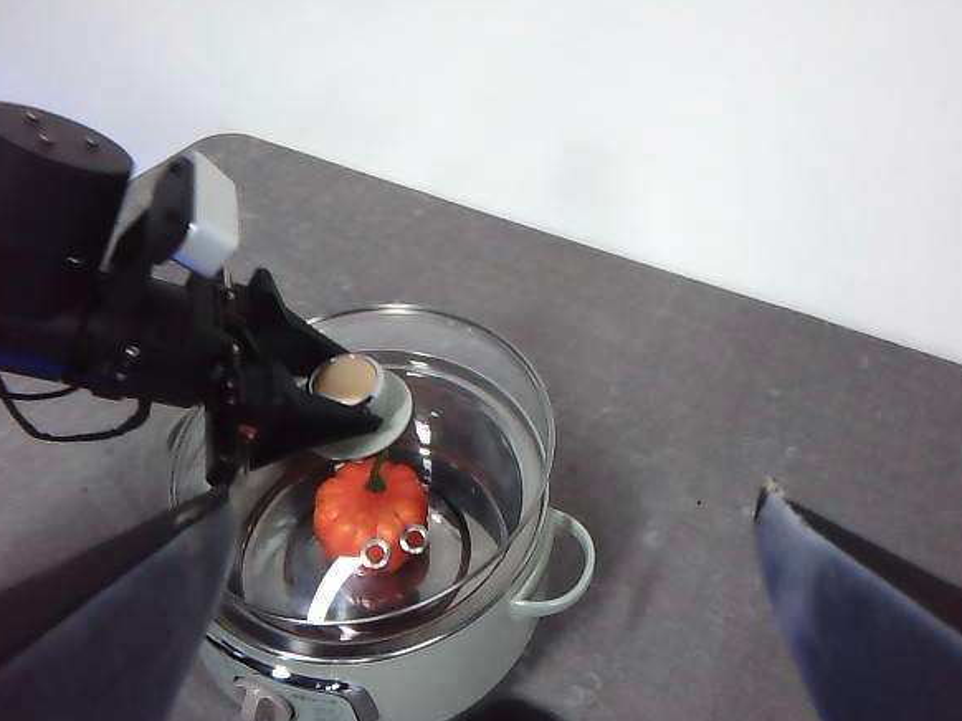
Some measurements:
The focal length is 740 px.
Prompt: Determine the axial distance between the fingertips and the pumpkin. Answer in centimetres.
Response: 30.7 centimeters along the approach axis.

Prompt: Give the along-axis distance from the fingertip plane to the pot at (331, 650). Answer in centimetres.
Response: 20.4 centimeters or so.

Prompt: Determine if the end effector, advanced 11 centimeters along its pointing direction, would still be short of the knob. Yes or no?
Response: Yes

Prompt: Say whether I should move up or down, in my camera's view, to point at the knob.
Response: The answer is down.

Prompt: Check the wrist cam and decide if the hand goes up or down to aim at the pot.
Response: Go down to aim at the pot.

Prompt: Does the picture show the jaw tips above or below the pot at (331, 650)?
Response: The jaw tips appear above the pot at (331, 650) in the picture.

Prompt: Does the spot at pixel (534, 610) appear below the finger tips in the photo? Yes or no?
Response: Yes.

